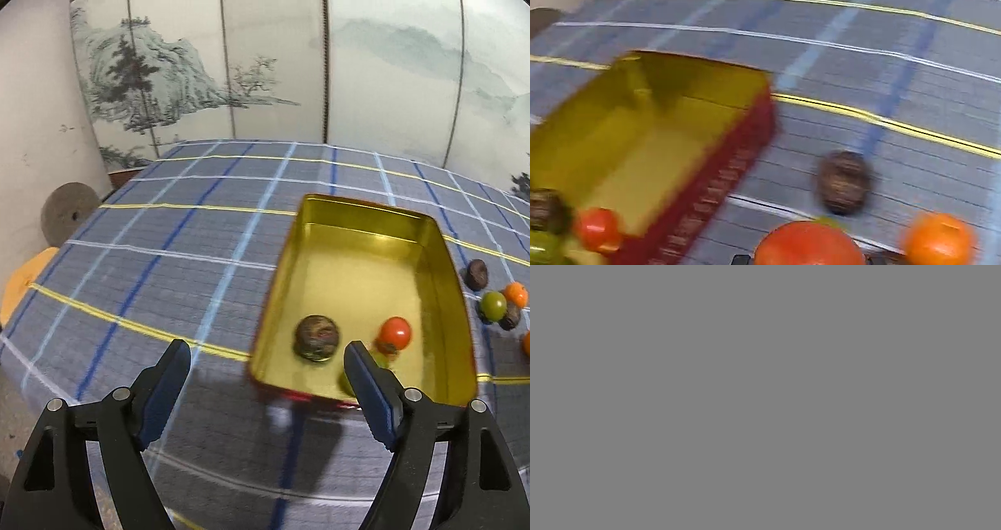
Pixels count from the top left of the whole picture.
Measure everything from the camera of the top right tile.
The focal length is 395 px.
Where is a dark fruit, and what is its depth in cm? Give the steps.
Pixel: (843, 182)
Endpoints: (844, 150), (844, 215)
Size in the image = 215 − 150 = 65 px
Real size ≈ 4.1 cm
Distance from the camera = focal length × real size / size in the image = 395 × 4.1 / 65 = 24.9 cm
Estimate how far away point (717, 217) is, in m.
0.262
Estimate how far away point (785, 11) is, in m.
0.485
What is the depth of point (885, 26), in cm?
43.2
